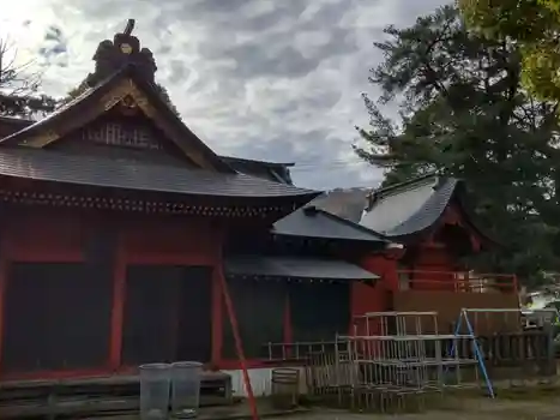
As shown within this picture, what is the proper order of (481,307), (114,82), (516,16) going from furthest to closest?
(481,307) > (114,82) > (516,16)

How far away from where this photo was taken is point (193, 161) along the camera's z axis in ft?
42.1

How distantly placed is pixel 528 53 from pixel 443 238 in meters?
9.78

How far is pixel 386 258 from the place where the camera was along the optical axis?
1523cm

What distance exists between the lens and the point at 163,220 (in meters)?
11.5

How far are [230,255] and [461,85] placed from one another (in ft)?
56.3

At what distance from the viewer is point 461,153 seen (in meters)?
24.5

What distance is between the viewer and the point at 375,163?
29810 mm

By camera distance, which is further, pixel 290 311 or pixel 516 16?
pixel 290 311

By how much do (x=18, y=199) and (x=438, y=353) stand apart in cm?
801

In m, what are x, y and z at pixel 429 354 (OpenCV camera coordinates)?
(3.40, 3.28, 13.66)

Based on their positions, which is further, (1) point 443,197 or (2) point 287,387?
(1) point 443,197

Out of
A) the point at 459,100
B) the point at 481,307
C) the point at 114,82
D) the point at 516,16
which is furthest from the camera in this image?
the point at 459,100

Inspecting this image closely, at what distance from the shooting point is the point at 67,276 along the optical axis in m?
10.7

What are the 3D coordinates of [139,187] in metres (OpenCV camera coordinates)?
(-2.45, -0.39, 10.46)

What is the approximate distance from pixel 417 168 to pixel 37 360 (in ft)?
64.6

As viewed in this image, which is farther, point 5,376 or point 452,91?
point 452,91

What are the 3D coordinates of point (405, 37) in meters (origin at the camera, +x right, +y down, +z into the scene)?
(5.65, -7.72, 27.01)

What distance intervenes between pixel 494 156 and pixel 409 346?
15559 mm

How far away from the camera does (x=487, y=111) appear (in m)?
24.8

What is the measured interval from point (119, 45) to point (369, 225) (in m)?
9.28

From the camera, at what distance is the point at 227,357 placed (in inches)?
486

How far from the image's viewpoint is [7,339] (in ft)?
33.3
